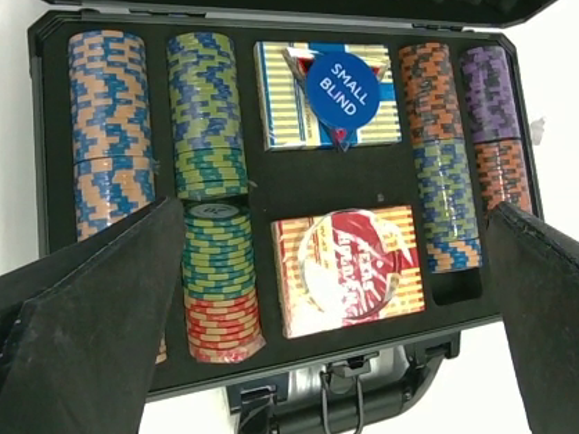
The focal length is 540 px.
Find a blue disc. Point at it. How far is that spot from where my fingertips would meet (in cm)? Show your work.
Where the fingertips would meet: pixel (332, 216), depth ≈ 14.9 cm
Blue disc: pixel (341, 82), depth ≈ 32.5 cm
Ahead = object depth - fingertip depth = 32.5 - 14.9 = 17.6 cm
Right of the fingertips ≈ 0.7 cm
Down from the fingertips ≈ -5.7 cm
Distance = sqrt(ahead^2 + right^2 + down^2) = sqrt(17.6^2 + 0.7^2 + (-5.7)^2) = 18.5 cm
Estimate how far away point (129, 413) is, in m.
0.11
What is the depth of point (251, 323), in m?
0.29
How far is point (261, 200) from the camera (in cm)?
31.5
